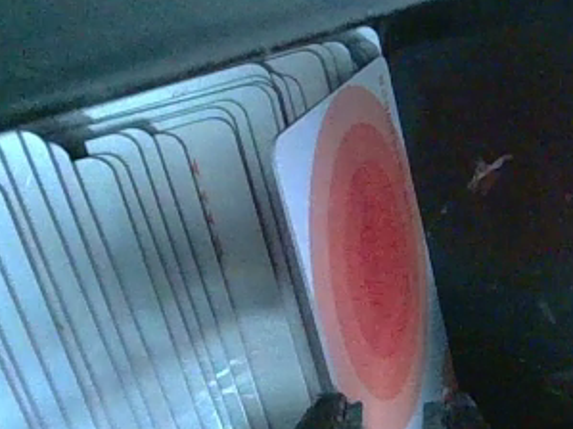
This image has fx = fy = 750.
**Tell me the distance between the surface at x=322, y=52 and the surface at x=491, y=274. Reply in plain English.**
They're about 5.4cm apart.

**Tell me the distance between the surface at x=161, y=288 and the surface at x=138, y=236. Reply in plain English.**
They're about 1.0cm apart.

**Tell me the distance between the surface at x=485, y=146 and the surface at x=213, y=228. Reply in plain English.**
They're about 5.1cm apart.

